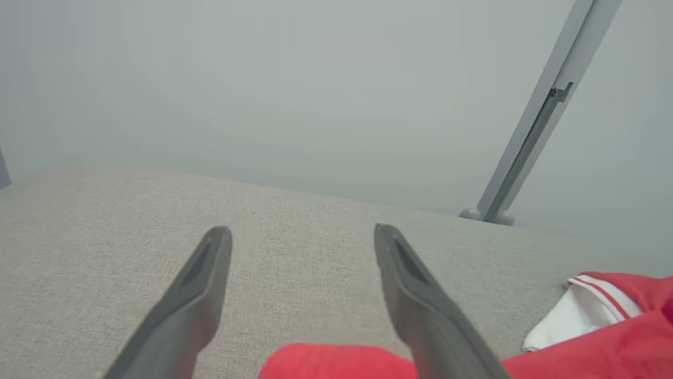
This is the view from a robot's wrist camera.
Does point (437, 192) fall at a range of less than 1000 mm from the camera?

yep

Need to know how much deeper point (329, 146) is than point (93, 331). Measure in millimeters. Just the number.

449

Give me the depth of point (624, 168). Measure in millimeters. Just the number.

709

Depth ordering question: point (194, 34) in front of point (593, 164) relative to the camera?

yep

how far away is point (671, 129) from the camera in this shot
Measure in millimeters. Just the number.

669

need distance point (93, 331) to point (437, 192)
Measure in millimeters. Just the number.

619

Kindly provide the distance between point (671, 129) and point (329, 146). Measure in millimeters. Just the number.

614

